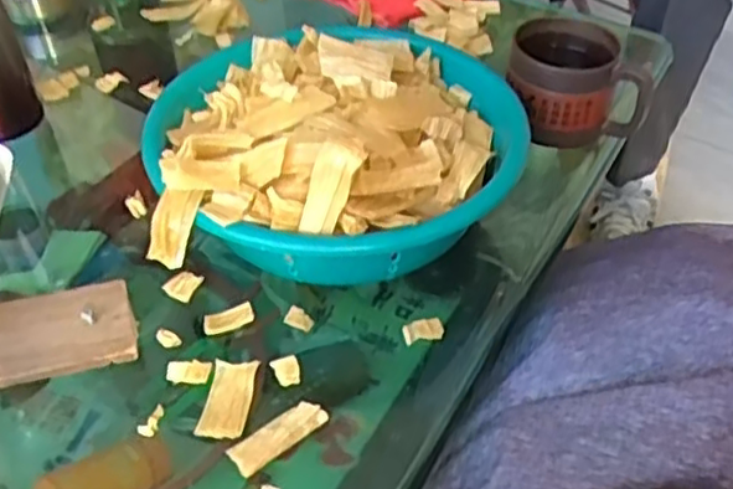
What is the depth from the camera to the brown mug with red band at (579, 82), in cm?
69.4
